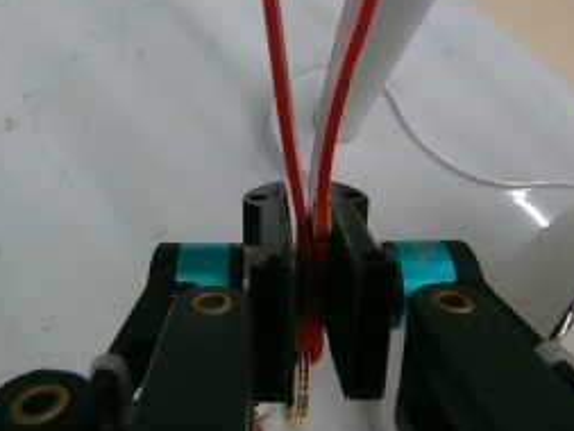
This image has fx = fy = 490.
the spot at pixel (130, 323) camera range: 7.5 cm
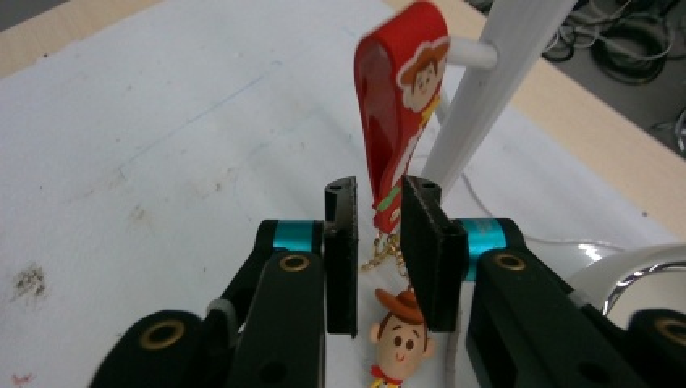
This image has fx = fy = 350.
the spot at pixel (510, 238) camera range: 8.0 cm
